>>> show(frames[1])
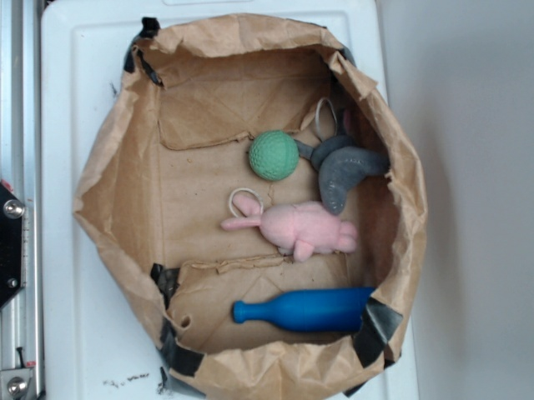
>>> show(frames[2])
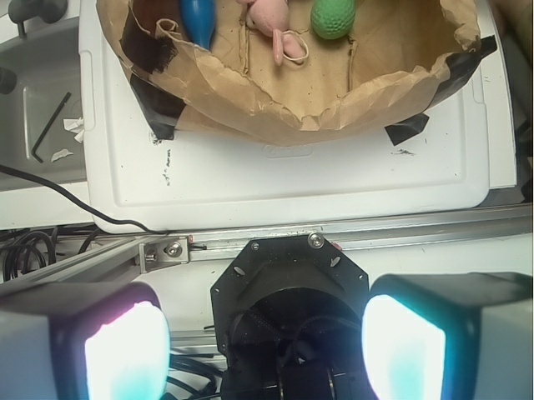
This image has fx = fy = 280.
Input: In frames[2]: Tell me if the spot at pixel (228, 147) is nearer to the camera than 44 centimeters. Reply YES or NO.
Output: YES
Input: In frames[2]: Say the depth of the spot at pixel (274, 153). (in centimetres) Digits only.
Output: 25.9
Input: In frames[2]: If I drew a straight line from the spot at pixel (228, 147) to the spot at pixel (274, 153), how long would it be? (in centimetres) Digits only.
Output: 4.4
